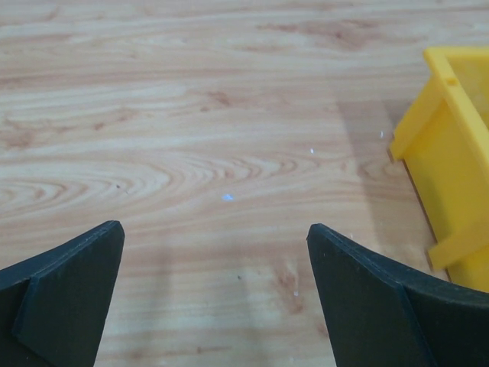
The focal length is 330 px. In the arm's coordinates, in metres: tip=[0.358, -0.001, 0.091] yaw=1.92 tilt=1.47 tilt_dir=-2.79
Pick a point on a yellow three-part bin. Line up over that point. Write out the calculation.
Yellow three-part bin: pixel (466, 209)
Going straight down, the gripper lands at: (219, 284)
Error right in the image ~ 0.146 m
Error up in the image ~ 0.030 m
Image right, in the arm's axes = (cos(yaw), sin(yaw)) = (cos(1.92), sin(1.92)) = (-0.342, 0.940)
Image up, in the arm's axes = (-sin(yaw), cos(yaw)) = (-0.940, -0.342)
Move = error right * image right + error up * image up = 0.146 * (-0.342, 0.940) + 0.030 * (-0.940, -0.342) = (-0.078, 0.127) m
Target = tip + move = (0.358, -0.001) + (-0.078, 0.127) = (0.280, 0.126) m
Length of the move = sqrt((-0.078)**2 + 0.127**2) = 0.149 m
Lined up to begin with (within 0.02 m)? 0.149 >= 0.02, so no
